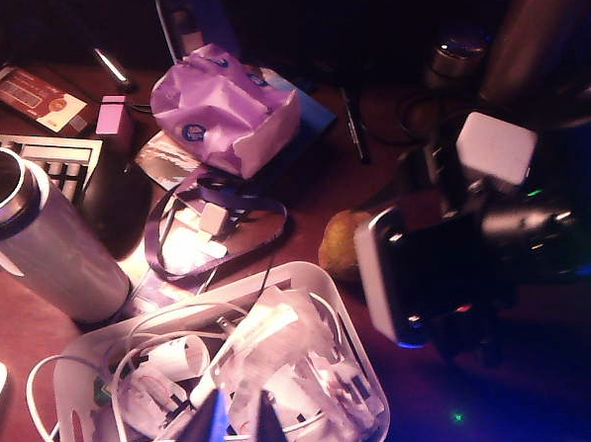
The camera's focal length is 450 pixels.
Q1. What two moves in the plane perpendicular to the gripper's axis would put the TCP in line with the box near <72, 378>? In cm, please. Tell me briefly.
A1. Shift 15.5 centimetres to the left and 19.9 centimetres down.

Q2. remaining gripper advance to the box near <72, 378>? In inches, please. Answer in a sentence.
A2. Counting only the direction the gripper points, the box near <72, 378> is ahead of the jaw tips by 7.0 inches.

